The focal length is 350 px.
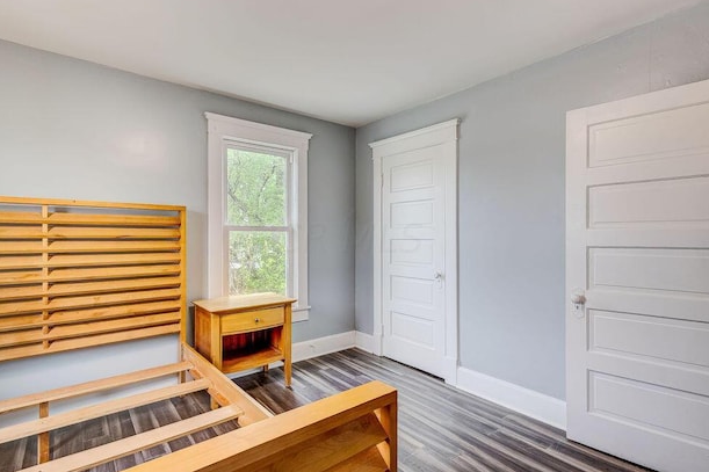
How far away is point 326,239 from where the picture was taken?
3.77 m

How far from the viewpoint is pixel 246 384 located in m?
2.98

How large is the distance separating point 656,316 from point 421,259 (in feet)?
5.58

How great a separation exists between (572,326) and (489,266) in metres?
0.72

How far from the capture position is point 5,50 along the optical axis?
7.13 feet

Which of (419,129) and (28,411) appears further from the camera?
(419,129)

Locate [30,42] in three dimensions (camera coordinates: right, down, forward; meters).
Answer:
(-2.04, -1.22, 2.20)

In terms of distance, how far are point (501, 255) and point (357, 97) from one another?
1799 millimetres

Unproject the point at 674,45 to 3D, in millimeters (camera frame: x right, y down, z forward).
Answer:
(1746, -1038, 1973)

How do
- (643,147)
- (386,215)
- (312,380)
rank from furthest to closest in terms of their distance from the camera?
1. (386,215)
2. (312,380)
3. (643,147)

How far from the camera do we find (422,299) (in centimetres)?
330

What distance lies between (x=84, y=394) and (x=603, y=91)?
381 centimetres

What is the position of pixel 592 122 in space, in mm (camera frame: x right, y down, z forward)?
(1412, -675, 2138)

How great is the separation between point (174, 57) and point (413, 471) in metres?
2.98

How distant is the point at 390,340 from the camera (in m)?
3.61

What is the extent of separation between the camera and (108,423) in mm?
2321

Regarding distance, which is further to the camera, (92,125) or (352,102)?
(352,102)

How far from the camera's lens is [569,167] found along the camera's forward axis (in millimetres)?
2245

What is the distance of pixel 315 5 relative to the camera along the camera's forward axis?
1.87 m

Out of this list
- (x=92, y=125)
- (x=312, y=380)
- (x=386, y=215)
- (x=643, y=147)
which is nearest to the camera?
(x=643, y=147)

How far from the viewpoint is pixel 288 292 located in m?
3.51

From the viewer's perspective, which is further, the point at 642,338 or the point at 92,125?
the point at 92,125

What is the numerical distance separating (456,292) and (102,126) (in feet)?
9.75
